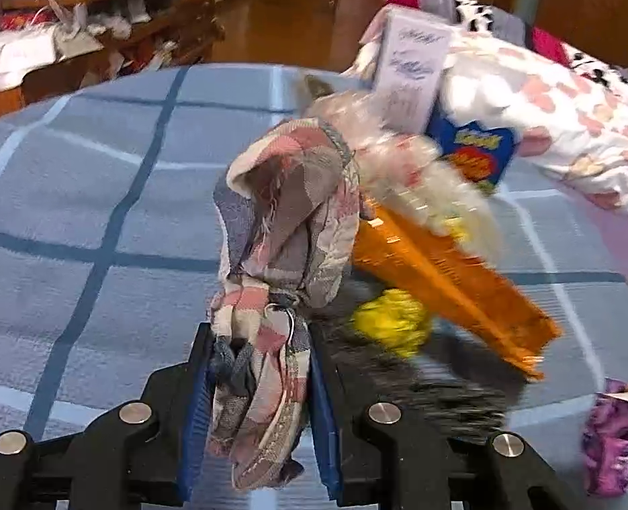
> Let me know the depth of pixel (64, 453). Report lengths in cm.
6.2
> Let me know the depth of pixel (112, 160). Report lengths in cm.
28.6
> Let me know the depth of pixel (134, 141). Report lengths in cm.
31.3
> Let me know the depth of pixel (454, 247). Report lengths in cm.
21.3
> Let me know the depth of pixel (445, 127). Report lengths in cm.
31.2
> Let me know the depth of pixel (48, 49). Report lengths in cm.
83.5
